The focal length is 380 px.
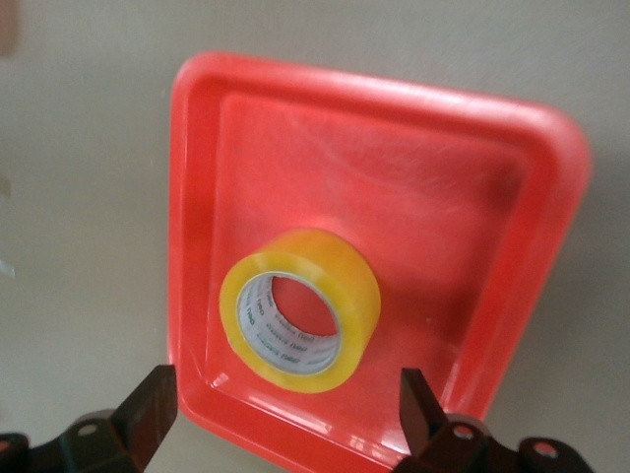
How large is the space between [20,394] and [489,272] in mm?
651

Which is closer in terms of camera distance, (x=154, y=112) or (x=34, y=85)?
(x=154, y=112)

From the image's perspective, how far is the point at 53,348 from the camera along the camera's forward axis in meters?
0.48

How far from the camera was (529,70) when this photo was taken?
216 millimetres

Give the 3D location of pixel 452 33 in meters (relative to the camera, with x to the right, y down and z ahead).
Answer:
(0.080, -0.122, 0.224)

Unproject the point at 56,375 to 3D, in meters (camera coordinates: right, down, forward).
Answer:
(-0.343, 0.181, 0.496)

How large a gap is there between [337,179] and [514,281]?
0.13m

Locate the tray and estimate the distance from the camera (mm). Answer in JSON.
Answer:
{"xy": [443, 196], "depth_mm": 253}

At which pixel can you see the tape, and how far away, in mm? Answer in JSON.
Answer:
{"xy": [347, 278], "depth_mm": 251}

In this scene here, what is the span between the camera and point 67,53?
1.091 feet

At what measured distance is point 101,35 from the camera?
314 millimetres

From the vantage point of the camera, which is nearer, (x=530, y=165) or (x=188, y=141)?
(x=530, y=165)

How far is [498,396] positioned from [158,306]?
0.32 m

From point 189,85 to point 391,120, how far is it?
5.55 inches

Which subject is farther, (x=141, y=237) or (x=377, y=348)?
(x=141, y=237)

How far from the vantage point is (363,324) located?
9.87 inches

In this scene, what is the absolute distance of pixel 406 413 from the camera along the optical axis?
139mm

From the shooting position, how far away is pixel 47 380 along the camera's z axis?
508mm

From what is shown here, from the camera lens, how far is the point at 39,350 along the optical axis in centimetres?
49.3
